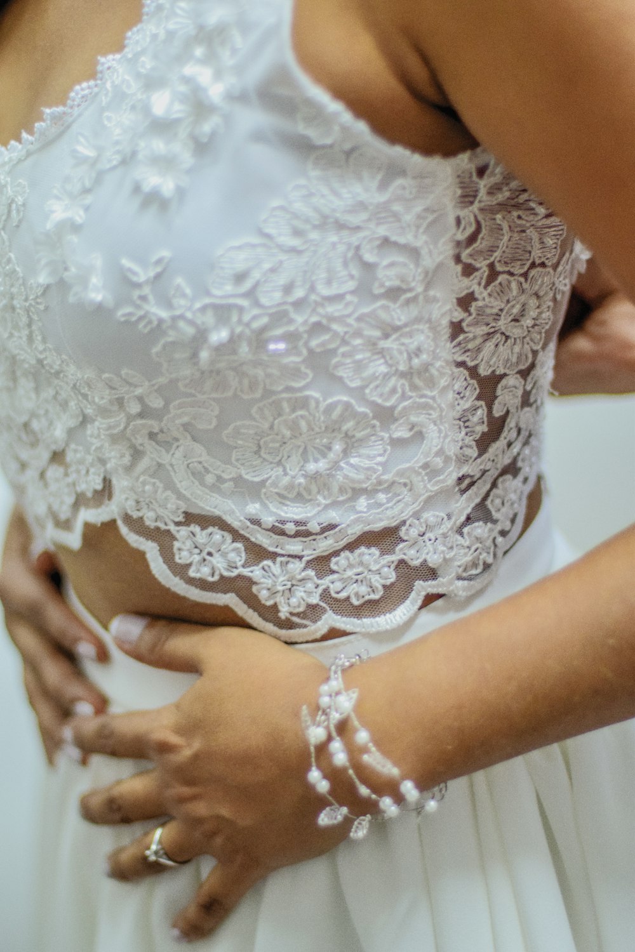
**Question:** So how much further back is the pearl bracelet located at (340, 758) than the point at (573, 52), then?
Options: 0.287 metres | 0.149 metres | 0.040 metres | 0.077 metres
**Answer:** 0.077 metres

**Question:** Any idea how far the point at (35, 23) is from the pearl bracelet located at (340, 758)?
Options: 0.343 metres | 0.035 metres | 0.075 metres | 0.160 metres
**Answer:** 0.343 metres

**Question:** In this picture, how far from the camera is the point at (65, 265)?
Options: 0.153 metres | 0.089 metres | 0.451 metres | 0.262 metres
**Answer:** 0.451 metres

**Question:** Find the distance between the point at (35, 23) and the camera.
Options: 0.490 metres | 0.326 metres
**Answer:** 0.490 metres

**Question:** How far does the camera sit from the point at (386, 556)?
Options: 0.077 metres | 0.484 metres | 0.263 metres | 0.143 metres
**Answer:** 0.484 metres

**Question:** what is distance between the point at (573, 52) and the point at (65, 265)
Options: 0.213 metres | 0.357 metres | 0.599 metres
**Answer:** 0.213 metres

